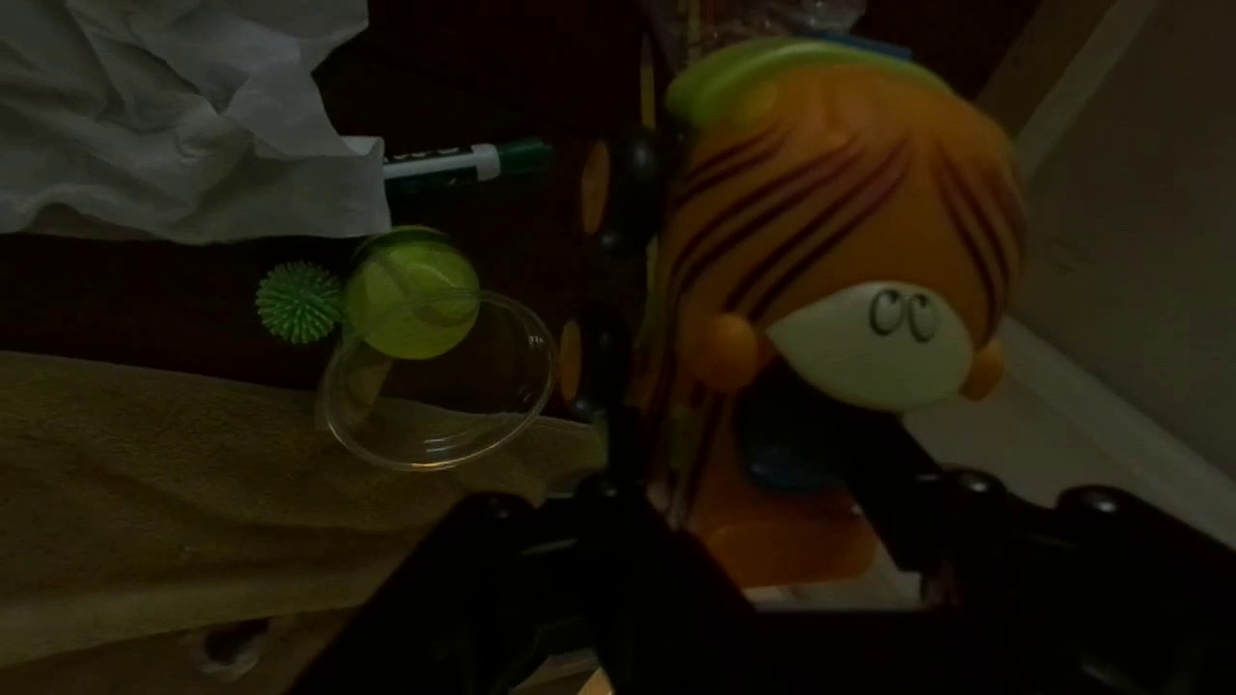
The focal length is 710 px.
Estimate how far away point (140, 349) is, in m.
0.34
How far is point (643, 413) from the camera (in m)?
0.16
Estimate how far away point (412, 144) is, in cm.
33.1
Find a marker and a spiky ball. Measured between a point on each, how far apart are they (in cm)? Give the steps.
Marker: at (445, 168), depth: about 33.0 cm
Spiky ball: at (300, 302), depth: about 32.9 cm
Gap across the image: about 9.2 cm
Depth gap = 33.0 - 32.9 = 0.1 cm
Distance = sqrt(gap across the image^2 + depth gap^2) = sqrt(9.2^2 + 0.1^2) = 9.2 cm
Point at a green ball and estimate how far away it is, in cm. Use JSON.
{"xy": [415, 305], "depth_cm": 31.3}
